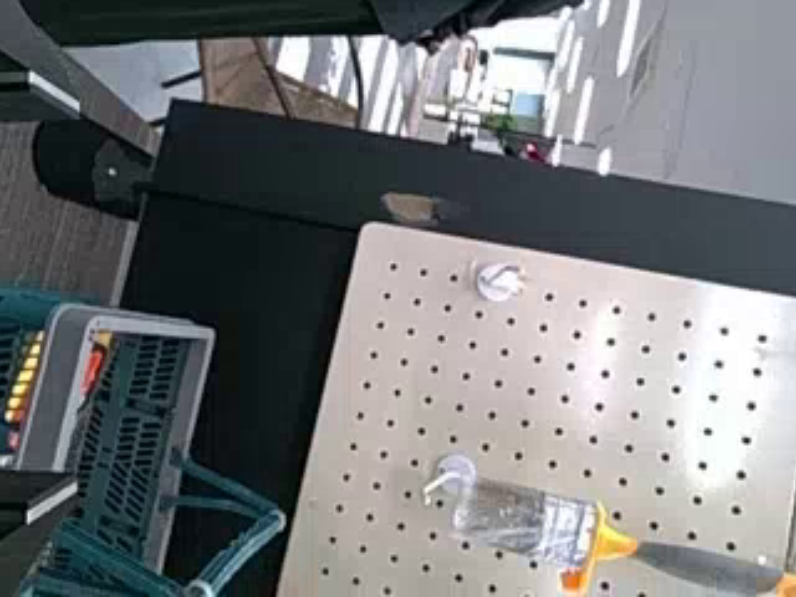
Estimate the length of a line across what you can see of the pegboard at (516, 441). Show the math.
Real size ≈ 39.4 cm
Edge pixels: (321, 407), (791, 491)
Size in the image = √((791 - 321)² + (491 - 407)²) = 477 px
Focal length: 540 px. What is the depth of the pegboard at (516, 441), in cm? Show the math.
Depth = focal length × real size / size in the image = 540 × 39.4 / 477 = 44.6 cm
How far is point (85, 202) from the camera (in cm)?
54.1
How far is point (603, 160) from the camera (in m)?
3.281
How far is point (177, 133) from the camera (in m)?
0.630
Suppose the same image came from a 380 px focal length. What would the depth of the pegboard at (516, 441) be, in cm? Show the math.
Depth = focal length × real size / size in the image = 380 × 39.4 / 477 = 31.4 cm
